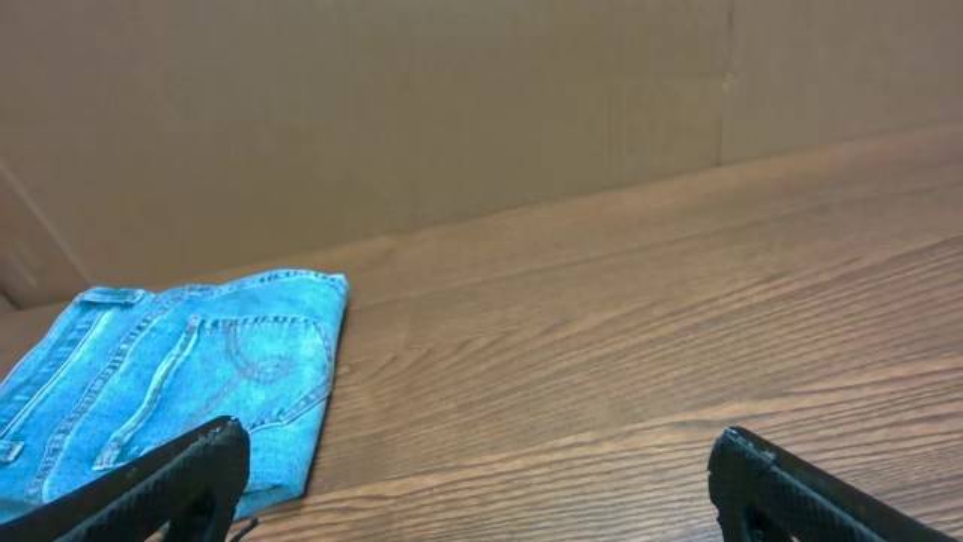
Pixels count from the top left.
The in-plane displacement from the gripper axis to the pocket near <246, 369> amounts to 17.3 cm left and 14.9 cm down.
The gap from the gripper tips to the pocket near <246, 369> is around 31.5 cm.
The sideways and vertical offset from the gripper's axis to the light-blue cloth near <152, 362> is 25.0 cm left and 15.1 cm down.
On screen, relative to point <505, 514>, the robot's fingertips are higher.
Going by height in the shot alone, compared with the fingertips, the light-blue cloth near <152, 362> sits higher.
